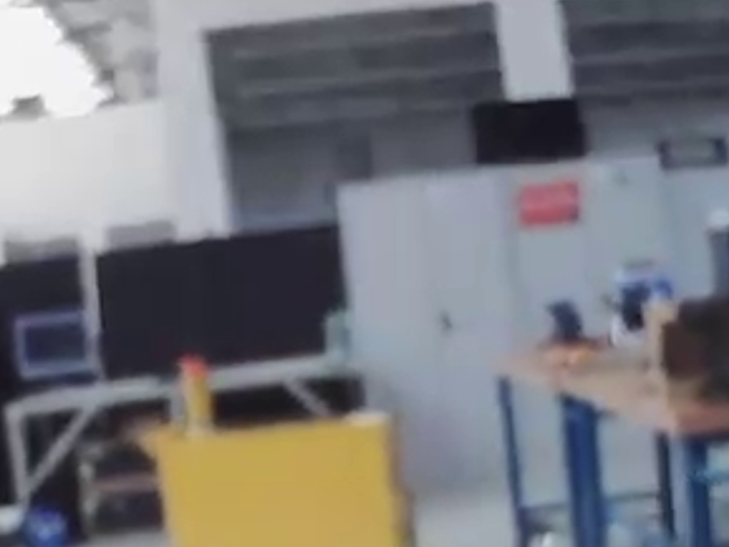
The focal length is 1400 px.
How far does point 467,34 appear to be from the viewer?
723.1cm

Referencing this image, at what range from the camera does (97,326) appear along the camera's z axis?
256.15 inches

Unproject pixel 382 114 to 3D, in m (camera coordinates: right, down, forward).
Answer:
(0.094, -0.837, 7.271)

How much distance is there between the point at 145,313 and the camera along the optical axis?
658.9 centimetres

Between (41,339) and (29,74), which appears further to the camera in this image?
(29,74)

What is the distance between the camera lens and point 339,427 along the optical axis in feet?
12.696

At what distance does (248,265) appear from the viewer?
666.3 cm

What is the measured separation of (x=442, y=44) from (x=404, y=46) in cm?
19.9

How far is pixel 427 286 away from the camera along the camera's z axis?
22.455ft

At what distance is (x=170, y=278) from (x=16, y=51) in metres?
2.450

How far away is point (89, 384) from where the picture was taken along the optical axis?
648.1 centimetres

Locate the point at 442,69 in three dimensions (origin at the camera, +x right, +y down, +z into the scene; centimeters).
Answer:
(41.1, -108.1, 724.5)

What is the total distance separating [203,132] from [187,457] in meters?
3.475

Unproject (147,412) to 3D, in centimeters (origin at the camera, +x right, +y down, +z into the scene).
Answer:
(-102.2, 65.0, 650.5)

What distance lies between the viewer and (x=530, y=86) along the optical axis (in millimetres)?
7191

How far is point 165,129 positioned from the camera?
23.539 feet

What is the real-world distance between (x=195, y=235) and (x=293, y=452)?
305.1 centimetres

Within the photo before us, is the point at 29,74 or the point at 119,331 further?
the point at 29,74

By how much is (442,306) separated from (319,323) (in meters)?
0.624

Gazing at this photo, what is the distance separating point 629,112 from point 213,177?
2203 millimetres
